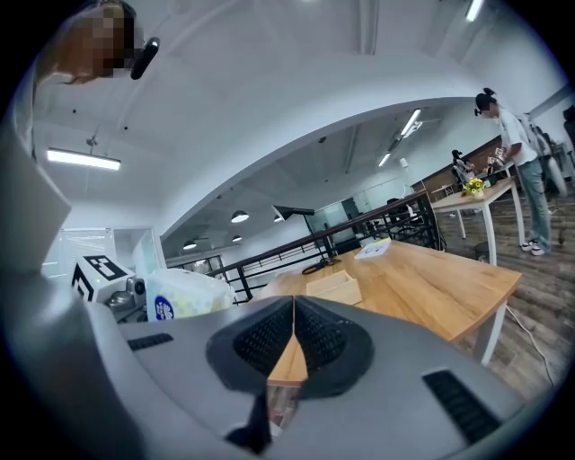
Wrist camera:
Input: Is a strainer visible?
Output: No
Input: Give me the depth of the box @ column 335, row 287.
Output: 39 centimetres
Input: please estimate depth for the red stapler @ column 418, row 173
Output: Red stapler not found
